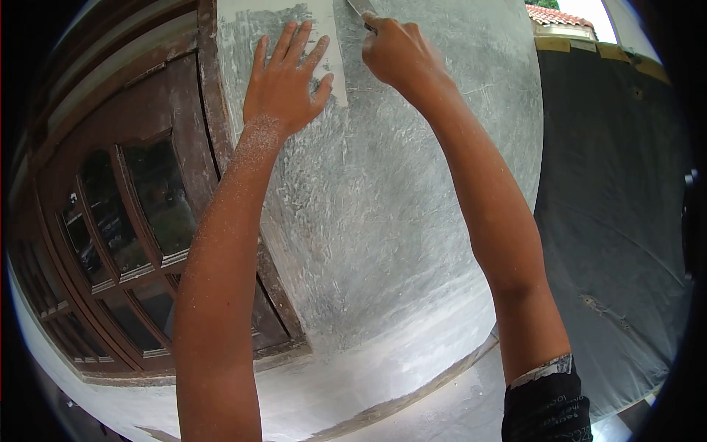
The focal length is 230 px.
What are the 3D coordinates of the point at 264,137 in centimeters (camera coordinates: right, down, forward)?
(-9.6, -9.6, 21.7)

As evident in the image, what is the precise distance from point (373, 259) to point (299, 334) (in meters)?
0.257

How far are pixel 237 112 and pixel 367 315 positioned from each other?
1.547ft

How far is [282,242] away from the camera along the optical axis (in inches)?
13.49

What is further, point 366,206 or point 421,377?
point 421,377

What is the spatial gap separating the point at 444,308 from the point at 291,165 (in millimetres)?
601

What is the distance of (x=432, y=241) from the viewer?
0.482m

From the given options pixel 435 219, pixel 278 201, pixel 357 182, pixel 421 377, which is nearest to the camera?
pixel 278 201

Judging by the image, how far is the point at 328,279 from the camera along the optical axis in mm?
408

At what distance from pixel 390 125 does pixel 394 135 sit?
20 mm

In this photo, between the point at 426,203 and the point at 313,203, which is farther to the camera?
the point at 426,203

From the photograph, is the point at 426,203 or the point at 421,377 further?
the point at 421,377

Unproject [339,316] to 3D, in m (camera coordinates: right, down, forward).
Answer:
(-0.029, 0.194, 0.458)

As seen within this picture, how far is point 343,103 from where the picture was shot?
292 millimetres

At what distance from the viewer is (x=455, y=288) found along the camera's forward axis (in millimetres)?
609

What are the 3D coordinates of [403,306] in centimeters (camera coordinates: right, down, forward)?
(12.7, 20.0, 53.4)

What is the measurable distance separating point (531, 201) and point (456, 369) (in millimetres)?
1130

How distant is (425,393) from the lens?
1.136m

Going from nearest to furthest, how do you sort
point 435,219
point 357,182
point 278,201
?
point 278,201 → point 357,182 → point 435,219

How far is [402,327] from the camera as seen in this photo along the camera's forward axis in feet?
1.897

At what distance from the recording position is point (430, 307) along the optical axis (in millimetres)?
592

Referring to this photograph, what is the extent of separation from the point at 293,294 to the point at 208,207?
0.258 metres

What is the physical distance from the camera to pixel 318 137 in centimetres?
29.9
